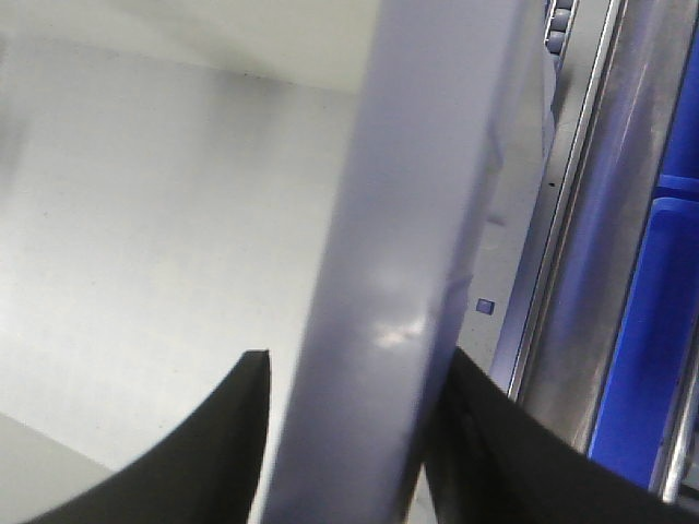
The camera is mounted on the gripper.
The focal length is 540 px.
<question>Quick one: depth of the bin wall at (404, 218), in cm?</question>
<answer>7.6 cm.</answer>
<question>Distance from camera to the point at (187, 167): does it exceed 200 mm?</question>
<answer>yes</answer>
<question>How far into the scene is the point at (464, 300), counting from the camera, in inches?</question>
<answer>Looks like 3.4 in.</answer>
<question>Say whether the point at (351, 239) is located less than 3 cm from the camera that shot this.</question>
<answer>no</answer>
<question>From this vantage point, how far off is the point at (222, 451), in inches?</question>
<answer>3.1 in.</answer>
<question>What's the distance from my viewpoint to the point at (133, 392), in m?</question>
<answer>Maybe 0.327 m.</answer>
